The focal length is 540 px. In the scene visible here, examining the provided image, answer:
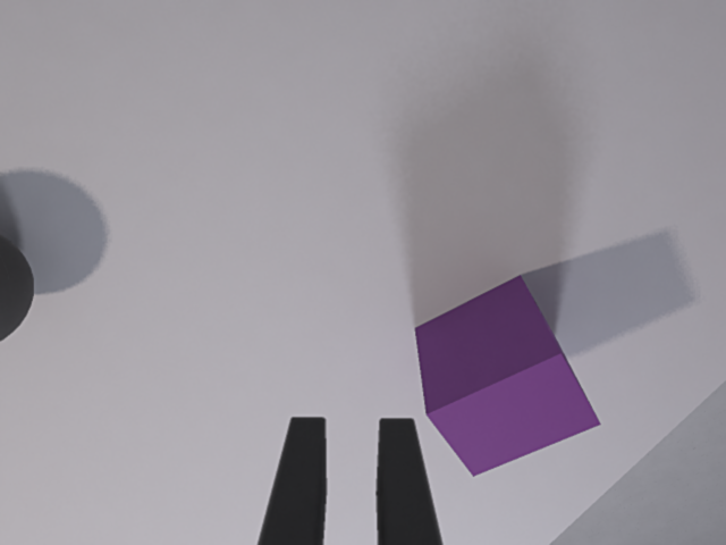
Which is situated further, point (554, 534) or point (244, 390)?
point (554, 534)

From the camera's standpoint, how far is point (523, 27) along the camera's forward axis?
20.4 cm

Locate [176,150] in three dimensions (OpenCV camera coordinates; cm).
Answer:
(-7.9, -5.2, 22.8)

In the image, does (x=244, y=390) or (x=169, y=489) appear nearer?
(x=244, y=390)

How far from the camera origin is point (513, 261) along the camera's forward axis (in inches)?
9.90

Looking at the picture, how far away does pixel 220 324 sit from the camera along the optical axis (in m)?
0.270

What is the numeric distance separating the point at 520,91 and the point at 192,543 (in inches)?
13.21

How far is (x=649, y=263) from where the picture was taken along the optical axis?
251mm

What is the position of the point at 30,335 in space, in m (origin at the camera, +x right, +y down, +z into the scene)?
(-0.170, 0.032, 0.274)

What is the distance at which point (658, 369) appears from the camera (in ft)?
0.922

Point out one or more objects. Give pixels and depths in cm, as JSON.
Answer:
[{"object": "block", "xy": [499, 379], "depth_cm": 20.8}]

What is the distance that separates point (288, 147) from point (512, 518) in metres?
0.267

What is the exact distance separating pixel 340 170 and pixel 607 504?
132.5 centimetres

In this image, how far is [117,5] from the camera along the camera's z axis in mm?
201

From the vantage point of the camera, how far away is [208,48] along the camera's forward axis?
8.20 inches

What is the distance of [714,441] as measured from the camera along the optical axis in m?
1.163

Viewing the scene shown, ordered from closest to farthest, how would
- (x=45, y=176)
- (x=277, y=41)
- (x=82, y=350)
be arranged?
(x=277, y=41), (x=45, y=176), (x=82, y=350)

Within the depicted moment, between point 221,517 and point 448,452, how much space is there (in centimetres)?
15.1
